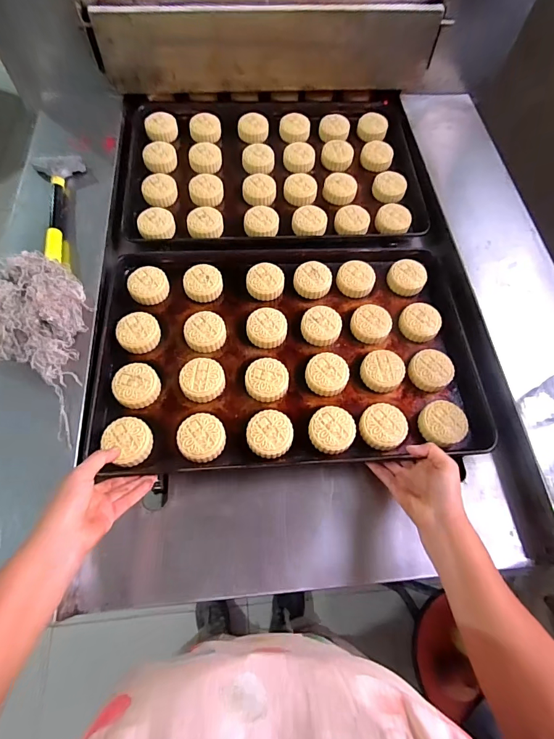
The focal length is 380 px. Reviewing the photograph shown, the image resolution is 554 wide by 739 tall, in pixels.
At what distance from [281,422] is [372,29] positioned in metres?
0.819

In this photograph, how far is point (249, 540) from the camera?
0.538 metres

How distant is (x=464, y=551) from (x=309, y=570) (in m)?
0.203

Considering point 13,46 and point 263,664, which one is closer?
point 263,664

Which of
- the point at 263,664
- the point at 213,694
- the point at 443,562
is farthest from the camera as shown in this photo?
the point at 443,562

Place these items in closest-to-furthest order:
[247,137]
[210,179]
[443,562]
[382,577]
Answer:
[443,562] < [382,577] < [210,179] < [247,137]

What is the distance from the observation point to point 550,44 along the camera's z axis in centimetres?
118.1

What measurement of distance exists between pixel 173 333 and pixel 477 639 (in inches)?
22.55

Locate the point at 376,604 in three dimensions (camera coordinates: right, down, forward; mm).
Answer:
(308, 727, 1176)

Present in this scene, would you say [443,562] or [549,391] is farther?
[549,391]

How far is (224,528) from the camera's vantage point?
540 mm

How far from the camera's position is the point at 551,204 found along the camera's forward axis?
1326 millimetres

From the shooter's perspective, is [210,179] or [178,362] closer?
[178,362]

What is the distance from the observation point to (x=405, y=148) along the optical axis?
84.0 cm

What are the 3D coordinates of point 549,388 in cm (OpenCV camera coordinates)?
(40.5, 2.8, 56.6)

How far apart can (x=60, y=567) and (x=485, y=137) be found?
1089 mm

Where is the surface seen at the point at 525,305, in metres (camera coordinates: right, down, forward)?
(0.440, -0.113, 0.675)

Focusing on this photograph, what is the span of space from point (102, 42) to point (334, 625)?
1.609 m

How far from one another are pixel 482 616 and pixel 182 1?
110.2 cm

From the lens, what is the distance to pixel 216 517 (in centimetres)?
54.5

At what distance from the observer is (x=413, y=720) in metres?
0.249

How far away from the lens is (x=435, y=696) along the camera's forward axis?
31.03 inches

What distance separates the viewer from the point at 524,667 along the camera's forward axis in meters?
0.352
